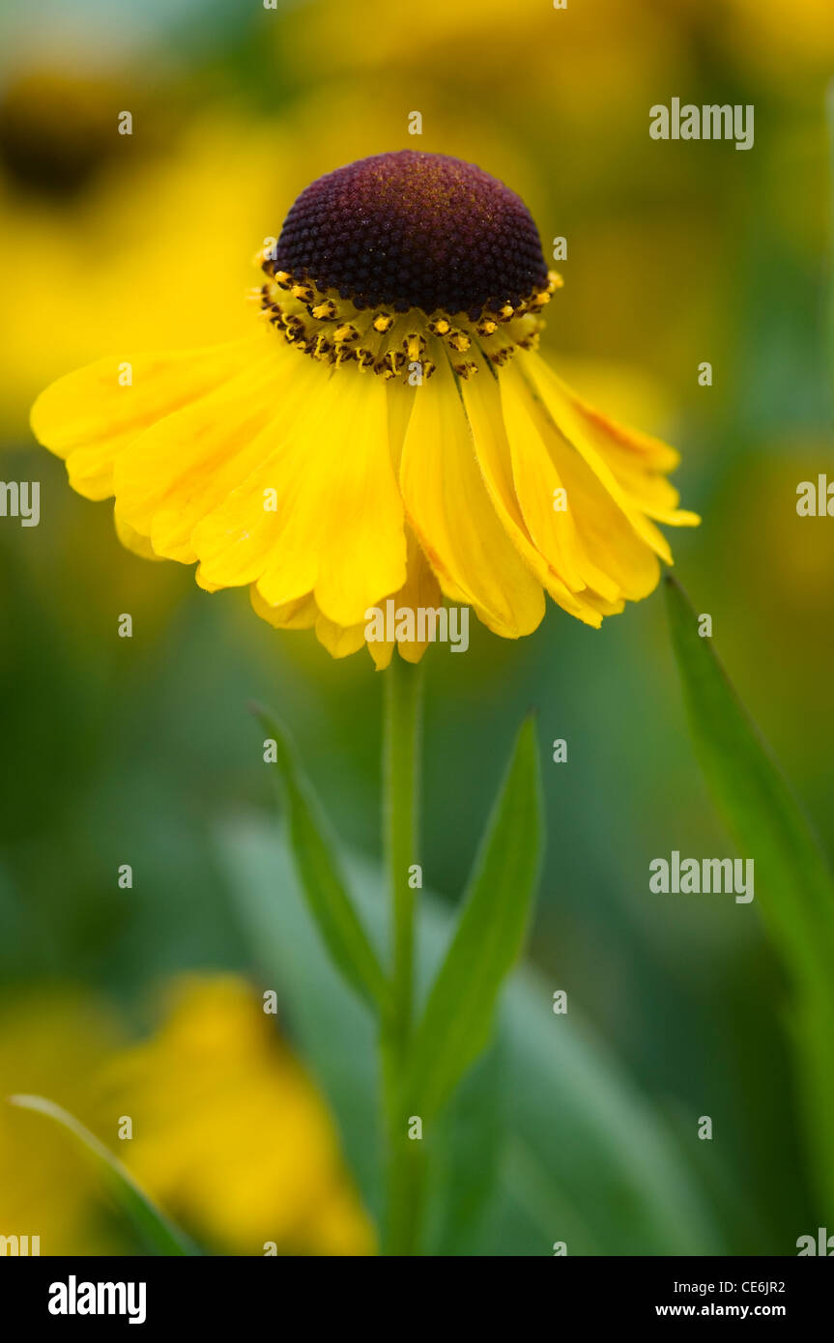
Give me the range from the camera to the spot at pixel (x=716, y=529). 261 mm or so.
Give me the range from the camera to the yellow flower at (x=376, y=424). 149 mm or so.
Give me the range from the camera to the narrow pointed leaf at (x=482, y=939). 158 mm or so.
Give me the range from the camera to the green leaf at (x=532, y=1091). 209 mm or so.
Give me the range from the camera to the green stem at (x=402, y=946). 156 mm or so.
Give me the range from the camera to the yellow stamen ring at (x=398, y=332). 152 mm or so.
